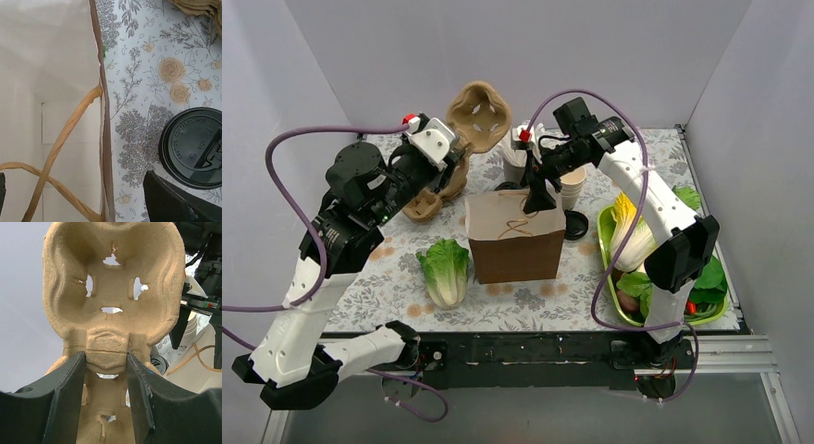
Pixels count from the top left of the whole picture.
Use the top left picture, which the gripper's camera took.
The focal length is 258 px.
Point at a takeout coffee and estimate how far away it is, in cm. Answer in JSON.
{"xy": [202, 147], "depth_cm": 27.1}
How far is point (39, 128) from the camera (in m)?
0.417
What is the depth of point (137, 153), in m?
0.396
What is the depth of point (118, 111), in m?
0.408
